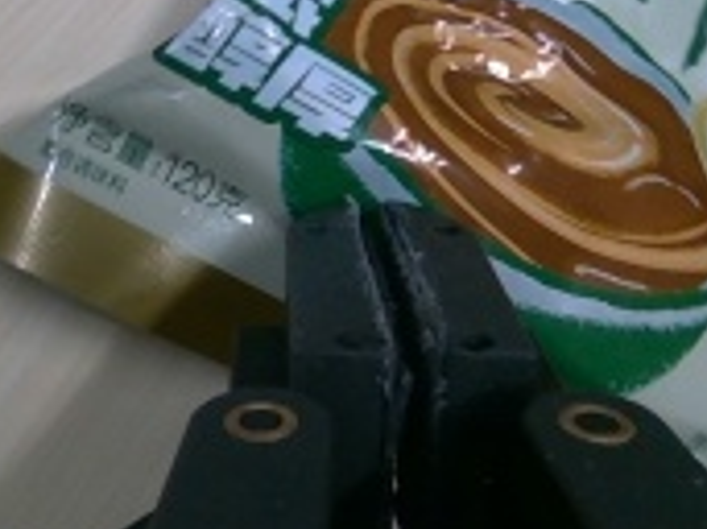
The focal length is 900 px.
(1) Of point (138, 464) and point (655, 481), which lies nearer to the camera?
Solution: Point (655, 481) is closer to the camera.
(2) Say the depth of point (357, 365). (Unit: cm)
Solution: 7.6 cm, roughly.
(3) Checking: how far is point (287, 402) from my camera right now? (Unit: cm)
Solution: Roughly 7.3 cm.
